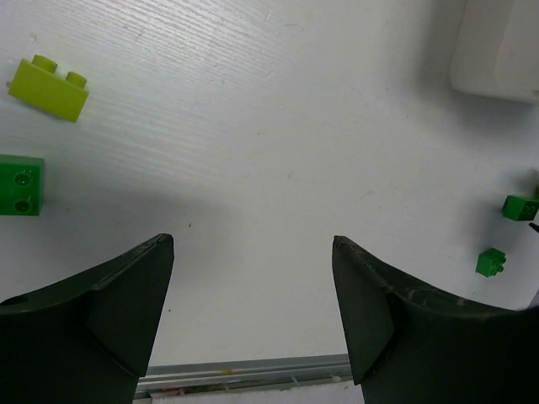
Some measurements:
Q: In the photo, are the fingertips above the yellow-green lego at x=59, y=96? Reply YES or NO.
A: NO.
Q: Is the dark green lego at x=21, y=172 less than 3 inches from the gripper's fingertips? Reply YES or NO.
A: NO.
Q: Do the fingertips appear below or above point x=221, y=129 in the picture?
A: Below.
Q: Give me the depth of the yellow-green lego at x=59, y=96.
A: 6.7 inches.
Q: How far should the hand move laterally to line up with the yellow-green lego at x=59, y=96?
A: Left: 4.0 inches.
